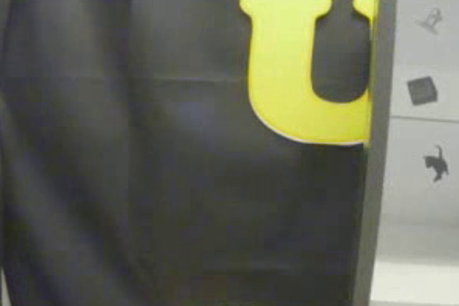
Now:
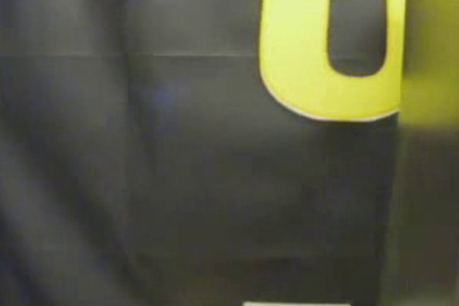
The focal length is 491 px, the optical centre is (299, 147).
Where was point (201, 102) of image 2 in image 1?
[196, 123]
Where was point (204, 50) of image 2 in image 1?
[199, 74]
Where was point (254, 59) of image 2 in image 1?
[243, 83]
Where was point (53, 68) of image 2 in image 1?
[66, 89]
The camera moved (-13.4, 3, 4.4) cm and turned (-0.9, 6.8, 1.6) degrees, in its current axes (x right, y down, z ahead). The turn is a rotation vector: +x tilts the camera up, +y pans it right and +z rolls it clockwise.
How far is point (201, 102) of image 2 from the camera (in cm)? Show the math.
In image 1: (196, 123)
Lens distortion: too large to triangulate
Estimated depth ≈ 82.8 cm
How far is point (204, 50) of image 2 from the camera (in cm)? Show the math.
In image 1: (199, 74)
Lens distortion: too large to triangulate
Estimated depth ≈ 82.5 cm
